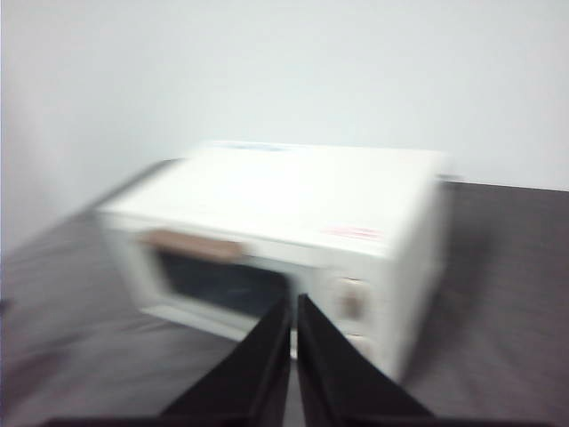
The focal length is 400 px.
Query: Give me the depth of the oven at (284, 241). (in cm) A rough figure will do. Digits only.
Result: 38
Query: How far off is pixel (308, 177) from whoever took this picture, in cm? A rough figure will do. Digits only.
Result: 47
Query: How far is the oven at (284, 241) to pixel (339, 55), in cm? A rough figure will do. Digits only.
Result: 51
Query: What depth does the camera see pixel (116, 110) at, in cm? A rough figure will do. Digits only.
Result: 112
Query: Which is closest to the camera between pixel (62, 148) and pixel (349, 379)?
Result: pixel (349, 379)
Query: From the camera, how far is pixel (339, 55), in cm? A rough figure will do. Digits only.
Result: 76
